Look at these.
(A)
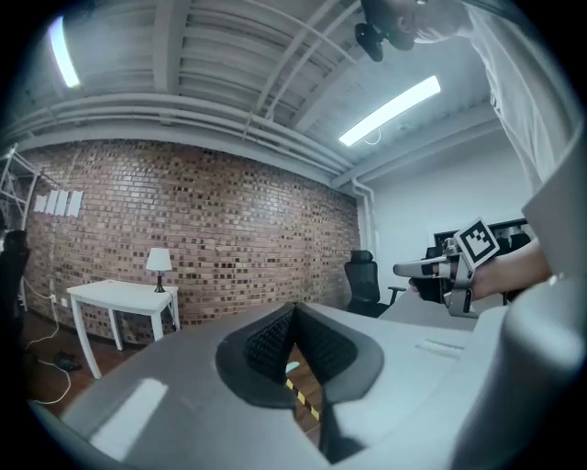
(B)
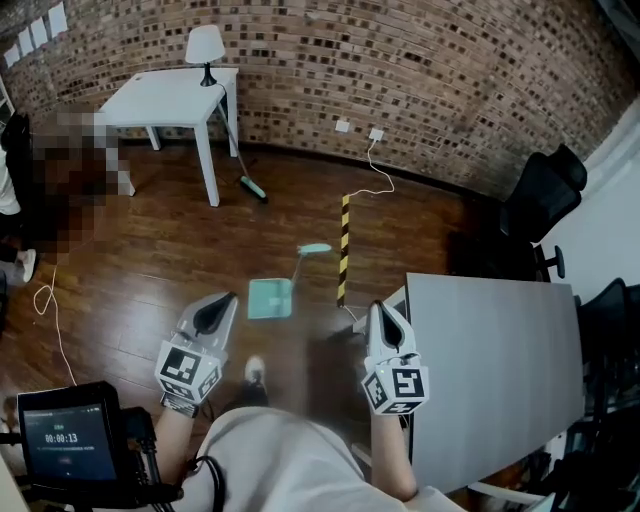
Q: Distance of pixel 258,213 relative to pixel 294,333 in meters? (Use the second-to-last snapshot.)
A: 1.65
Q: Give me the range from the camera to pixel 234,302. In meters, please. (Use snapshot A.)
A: 1.36
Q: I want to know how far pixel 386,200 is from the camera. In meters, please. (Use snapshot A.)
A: 2.24
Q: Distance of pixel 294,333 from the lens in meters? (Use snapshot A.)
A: 0.10
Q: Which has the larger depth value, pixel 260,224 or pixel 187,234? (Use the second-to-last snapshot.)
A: pixel 260,224
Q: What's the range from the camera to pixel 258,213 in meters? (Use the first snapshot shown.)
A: 1.66
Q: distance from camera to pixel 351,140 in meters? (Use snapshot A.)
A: 1.37
